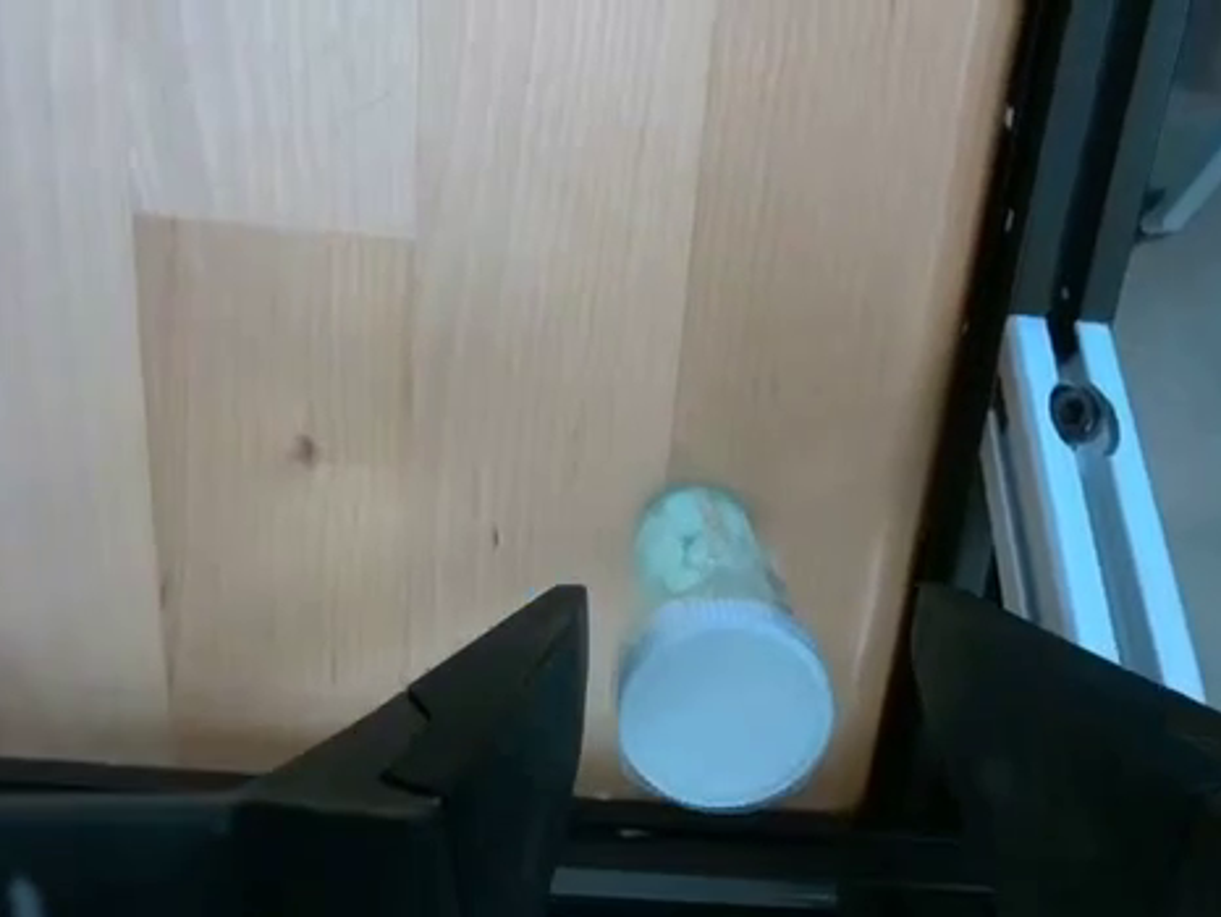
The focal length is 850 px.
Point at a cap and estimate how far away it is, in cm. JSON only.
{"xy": [727, 703], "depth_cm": 10.1}
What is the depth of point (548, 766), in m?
0.09
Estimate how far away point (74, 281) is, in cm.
14.3
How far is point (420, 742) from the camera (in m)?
0.07
